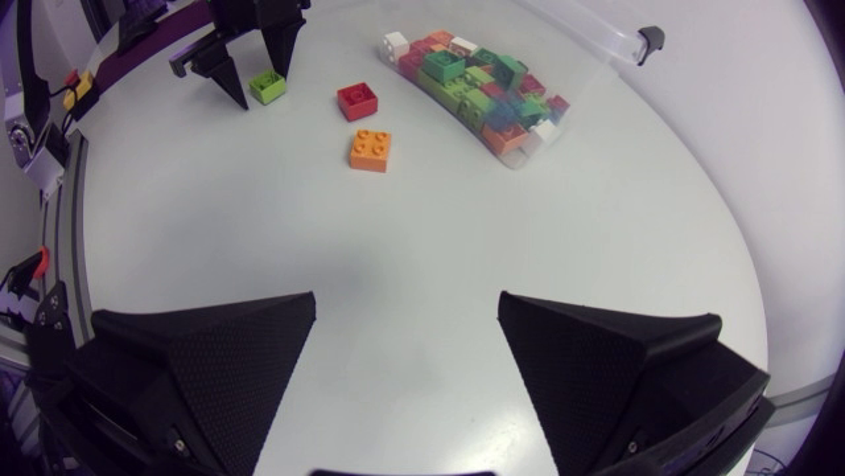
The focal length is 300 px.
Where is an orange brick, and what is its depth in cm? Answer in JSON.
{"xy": [371, 143], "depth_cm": 25.6}
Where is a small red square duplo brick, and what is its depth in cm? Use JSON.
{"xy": [357, 98], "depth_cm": 28.9}
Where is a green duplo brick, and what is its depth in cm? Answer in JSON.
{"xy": [444, 66], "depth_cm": 26.5}
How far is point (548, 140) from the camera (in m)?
0.237
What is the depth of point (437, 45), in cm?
25.0
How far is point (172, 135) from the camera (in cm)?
26.4
